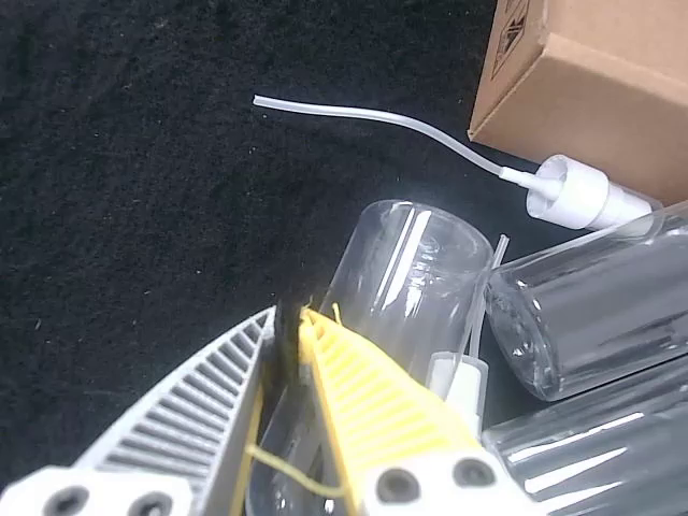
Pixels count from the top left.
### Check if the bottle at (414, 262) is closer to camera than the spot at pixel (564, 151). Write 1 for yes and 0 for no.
1

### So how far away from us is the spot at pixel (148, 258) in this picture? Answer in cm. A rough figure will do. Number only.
17

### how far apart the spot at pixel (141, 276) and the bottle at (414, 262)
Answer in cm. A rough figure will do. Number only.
9

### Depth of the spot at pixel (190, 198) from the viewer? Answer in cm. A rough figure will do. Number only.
18

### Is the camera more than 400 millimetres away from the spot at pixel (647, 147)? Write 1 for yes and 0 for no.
0

